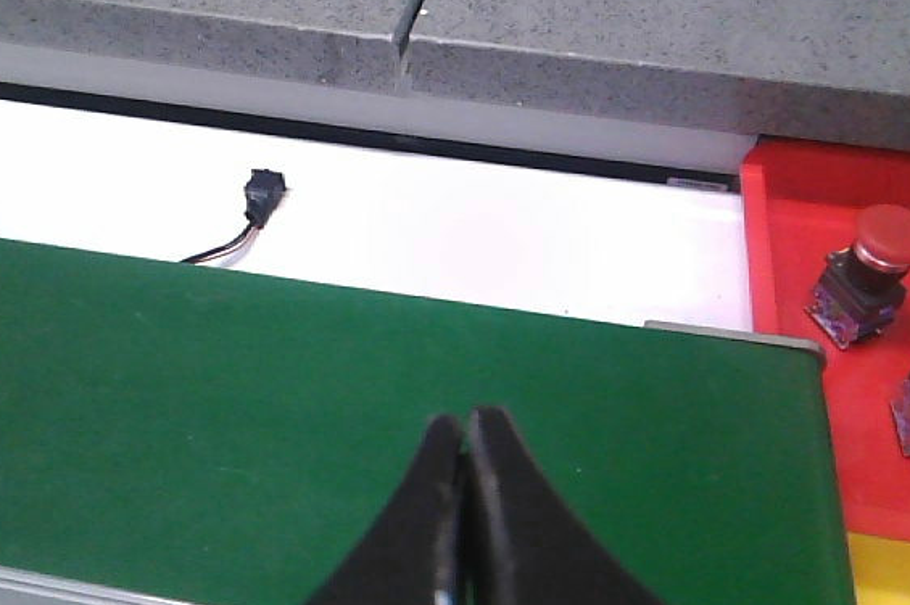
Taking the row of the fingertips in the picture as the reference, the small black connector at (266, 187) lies above it.
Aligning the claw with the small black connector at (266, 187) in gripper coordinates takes 12.8 cm left and 6.2 cm down.
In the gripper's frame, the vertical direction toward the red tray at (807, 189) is down.
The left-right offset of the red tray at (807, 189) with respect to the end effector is 21.0 cm right.
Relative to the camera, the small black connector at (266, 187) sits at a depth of 49.7 cm.
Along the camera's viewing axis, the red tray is 49.7 cm out.
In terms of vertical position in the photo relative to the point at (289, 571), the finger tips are further up.
